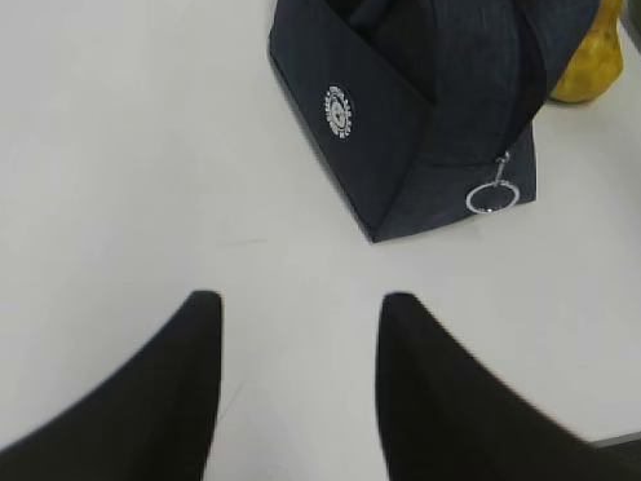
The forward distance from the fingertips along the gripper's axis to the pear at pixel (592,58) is 29.9 centimeters.
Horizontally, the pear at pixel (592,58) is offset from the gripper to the right.
